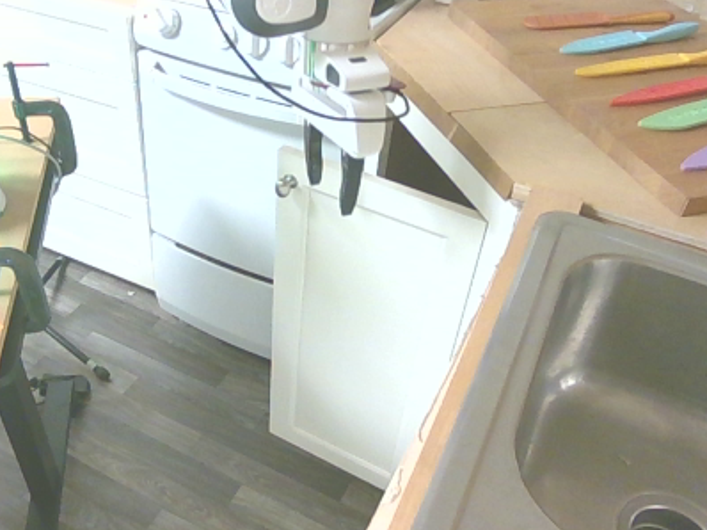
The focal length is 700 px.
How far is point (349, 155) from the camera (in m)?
0.87
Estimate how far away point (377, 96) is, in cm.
82.0
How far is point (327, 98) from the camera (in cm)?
88.6
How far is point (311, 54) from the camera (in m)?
0.84
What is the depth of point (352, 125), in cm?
83.6
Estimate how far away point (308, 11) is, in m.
0.78
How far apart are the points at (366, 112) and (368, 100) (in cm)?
1.5
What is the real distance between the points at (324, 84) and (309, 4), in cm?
11.4
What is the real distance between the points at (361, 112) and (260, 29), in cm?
15.0
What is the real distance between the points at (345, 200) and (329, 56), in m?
0.19
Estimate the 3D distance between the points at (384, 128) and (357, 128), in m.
0.04
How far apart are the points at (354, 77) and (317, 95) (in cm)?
11.7
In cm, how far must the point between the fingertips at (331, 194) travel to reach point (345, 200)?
5.2
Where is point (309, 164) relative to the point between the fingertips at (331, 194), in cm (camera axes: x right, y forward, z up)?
-2.9, 1.7, 4.3
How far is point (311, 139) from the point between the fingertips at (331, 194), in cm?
8.1
